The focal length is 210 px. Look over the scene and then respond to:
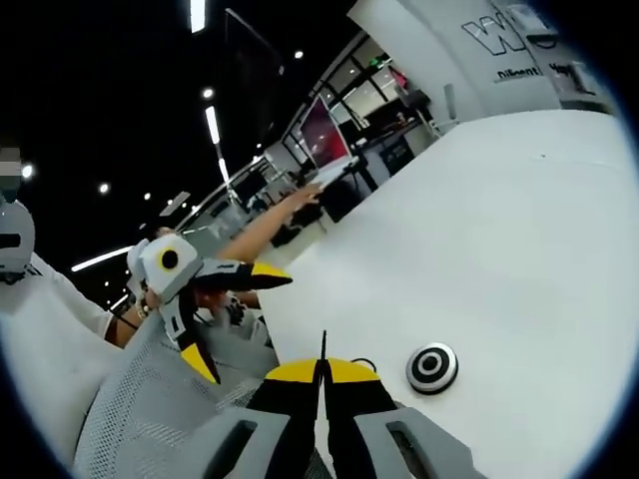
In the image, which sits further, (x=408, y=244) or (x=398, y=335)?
(x=408, y=244)

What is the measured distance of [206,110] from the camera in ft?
6.544

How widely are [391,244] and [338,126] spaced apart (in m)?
0.426

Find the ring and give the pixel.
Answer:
(321, 347)

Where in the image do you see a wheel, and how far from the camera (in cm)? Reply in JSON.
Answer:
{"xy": [431, 368], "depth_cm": 12.5}

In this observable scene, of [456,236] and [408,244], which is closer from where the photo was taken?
[456,236]

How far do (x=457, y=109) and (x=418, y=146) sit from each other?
2.116 ft

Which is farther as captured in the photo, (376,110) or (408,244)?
(376,110)

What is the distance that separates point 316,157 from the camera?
2.644 feet

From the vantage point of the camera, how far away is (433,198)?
14.45 inches

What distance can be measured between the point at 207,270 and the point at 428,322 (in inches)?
10.30

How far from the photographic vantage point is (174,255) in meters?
0.204

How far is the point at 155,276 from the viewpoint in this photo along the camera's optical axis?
18.3cm

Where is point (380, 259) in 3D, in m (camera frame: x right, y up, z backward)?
(0.091, -0.009, -0.319)

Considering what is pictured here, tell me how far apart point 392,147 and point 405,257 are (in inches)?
79.13

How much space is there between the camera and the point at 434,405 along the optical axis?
11.3 cm

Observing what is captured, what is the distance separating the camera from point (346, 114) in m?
3.286

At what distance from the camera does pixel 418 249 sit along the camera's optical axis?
27.9 cm

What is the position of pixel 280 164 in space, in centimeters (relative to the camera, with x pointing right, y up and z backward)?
(-105.3, 225.0, -487.0)
